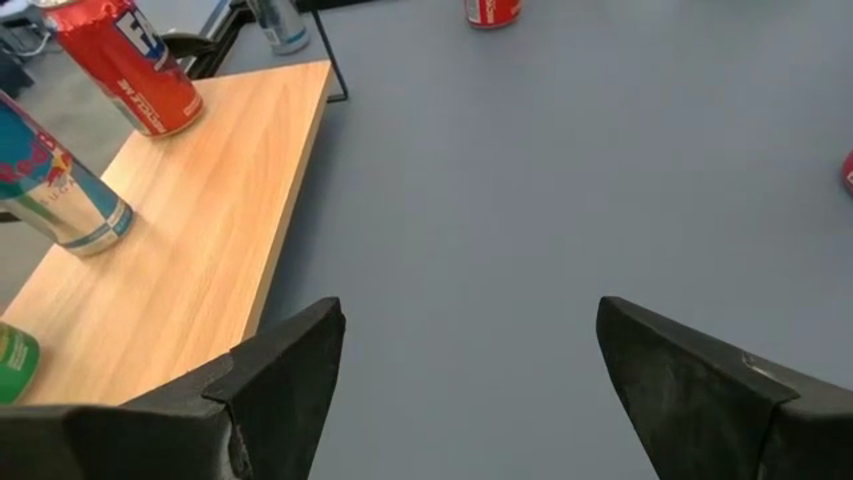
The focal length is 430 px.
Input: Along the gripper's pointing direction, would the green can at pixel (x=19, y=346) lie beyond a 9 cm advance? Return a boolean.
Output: true
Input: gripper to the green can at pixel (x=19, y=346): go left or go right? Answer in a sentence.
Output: In this image, the green can at pixel (x=19, y=346) sits on the gripper's left.
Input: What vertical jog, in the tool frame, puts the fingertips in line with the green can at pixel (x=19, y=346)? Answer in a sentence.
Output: Measured in the wrist cam image, the green can at pixel (x=19, y=346)'s vertical distance from the end effector's aim line is 9 cm down.
